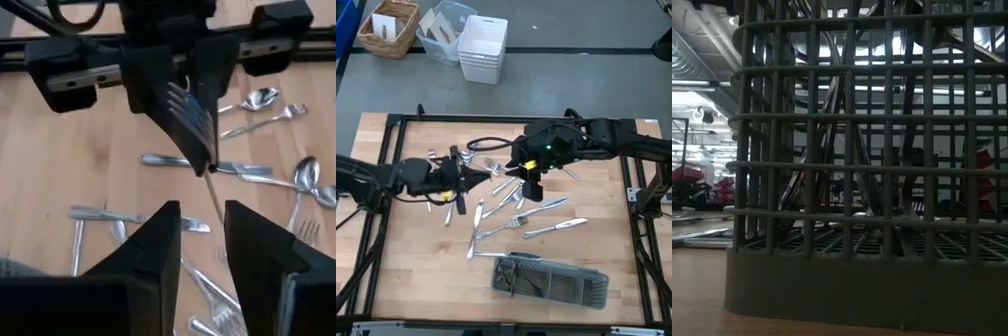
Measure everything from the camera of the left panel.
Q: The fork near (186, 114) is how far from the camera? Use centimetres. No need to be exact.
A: 18
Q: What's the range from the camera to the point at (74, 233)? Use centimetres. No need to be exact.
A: 46
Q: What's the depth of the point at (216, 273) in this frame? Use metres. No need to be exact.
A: 0.43
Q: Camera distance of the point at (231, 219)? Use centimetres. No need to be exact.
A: 10
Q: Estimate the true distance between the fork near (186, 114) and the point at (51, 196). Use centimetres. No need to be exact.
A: 37
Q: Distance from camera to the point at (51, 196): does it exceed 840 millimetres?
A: No
